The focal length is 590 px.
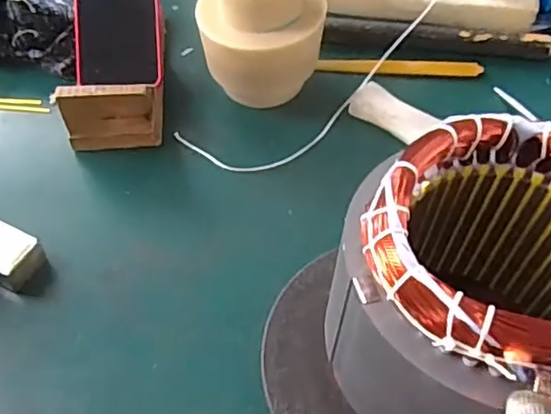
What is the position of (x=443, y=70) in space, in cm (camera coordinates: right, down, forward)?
(16.0, -13.3, 59.5)

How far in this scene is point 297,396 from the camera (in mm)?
388

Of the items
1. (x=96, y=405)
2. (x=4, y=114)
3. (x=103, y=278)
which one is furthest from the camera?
(x=4, y=114)

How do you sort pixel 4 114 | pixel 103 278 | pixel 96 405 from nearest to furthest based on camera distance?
pixel 96 405
pixel 103 278
pixel 4 114

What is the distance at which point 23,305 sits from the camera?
1.445ft

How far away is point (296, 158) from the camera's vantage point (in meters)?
0.529

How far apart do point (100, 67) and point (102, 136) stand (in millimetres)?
78

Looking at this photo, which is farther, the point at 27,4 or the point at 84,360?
the point at 27,4

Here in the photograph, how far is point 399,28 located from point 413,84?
0.218 feet

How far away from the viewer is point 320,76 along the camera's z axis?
58.7 centimetres

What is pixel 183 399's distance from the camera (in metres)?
0.398

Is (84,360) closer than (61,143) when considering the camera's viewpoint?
Yes

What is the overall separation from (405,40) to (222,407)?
399mm

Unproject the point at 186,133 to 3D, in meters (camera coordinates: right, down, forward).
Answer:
(-0.085, -0.069, 0.549)

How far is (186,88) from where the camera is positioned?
1.929ft

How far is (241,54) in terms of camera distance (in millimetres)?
491

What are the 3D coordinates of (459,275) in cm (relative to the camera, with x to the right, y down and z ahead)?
(12.2, 4.6, 41.6)

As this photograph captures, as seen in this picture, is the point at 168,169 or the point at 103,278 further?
the point at 168,169

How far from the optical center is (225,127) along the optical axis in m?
0.556

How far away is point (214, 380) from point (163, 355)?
0.135 feet

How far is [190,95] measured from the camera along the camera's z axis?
582 mm

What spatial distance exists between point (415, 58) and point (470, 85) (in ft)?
0.190

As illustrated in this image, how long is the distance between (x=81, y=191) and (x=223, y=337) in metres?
0.187
